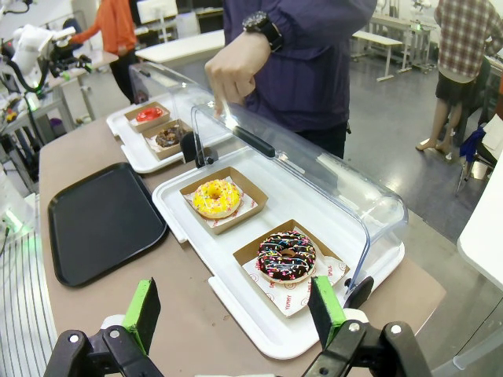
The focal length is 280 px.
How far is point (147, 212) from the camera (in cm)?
58.6
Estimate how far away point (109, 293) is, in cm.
43.8
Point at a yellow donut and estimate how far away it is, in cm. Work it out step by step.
Pixel: (217, 198)
Edge pixels: (193, 199), (240, 199)
Apparent span = 240 − 193 = 47 px
True span ≈ 9.1 cm
Depth = focal length × true span / apparent span = 280 × 9.1 / 47 = 54.2 cm
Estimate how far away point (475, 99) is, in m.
1.565
